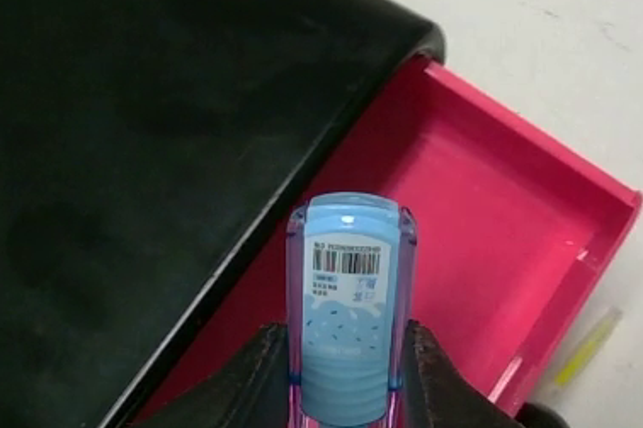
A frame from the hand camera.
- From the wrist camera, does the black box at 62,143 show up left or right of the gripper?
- Left, I think.
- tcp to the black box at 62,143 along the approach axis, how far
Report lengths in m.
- About 0.066 meters along the axis.
